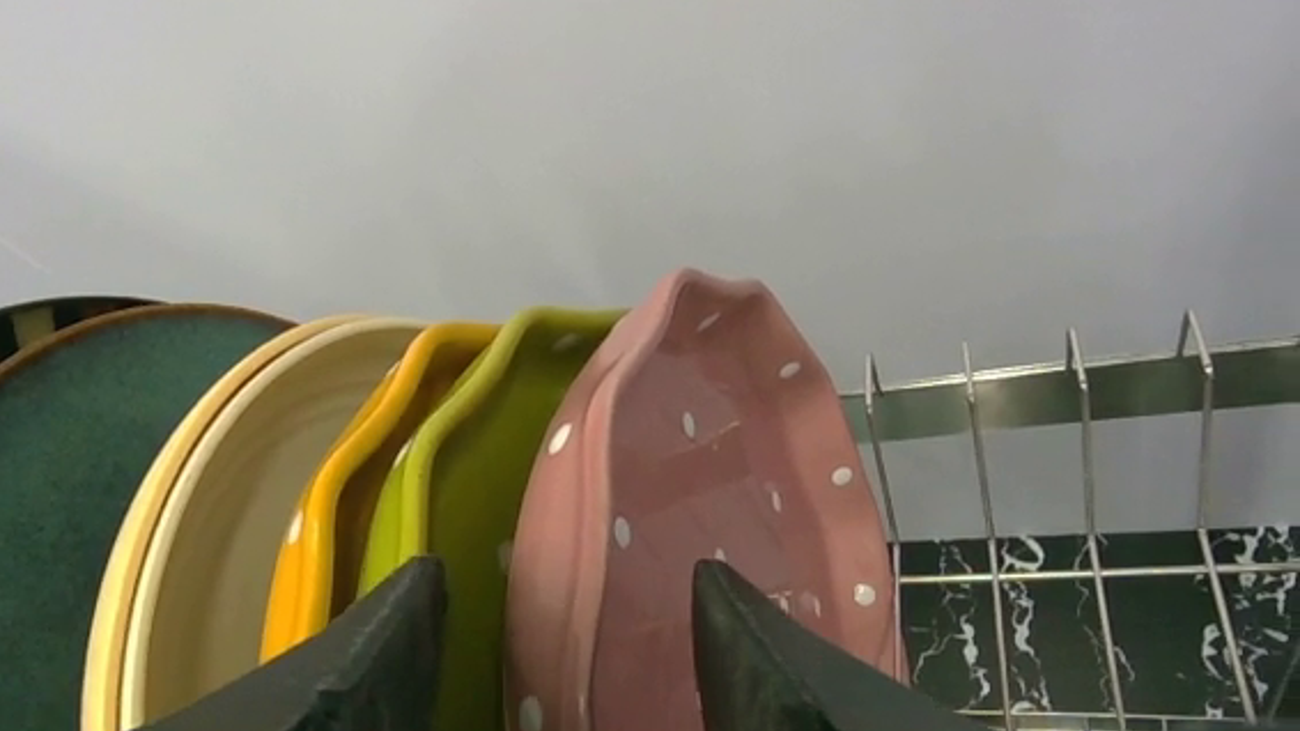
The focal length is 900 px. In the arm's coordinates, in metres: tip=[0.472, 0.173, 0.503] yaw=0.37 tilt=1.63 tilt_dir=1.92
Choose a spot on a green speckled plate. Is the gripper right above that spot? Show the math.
Green speckled plate: at (455, 486)
Where the gripper would land: (563, 579)
Gap right in the picture ≈ -0.017 m
Gap up in the picture ≈ 0.020 m
Picture right, in the arm's axes = (cos(yaw), sin(yaw)) = (cos(0.37), sin(0.37)) = (0.932, 0.362)
Picture up, in the arm's axes = (-sin(yaw), cos(yaw)) = (-0.362, 0.932)
Move = gap right × picture right + gap up × picture up = -0.017 × (0.932, 0.362) + 0.020 × (-0.362, 0.932) = (-0.023, 0.012) m
Target = tip + move = (0.472, 0.173) + (-0.023, 0.012) = (0.449, 0.185) m
Length of the move = √((-0.023)² + 0.012²) = 0.026 m
Lined up (within 0.02 m)? 0.026 ≥ 0.02, so no
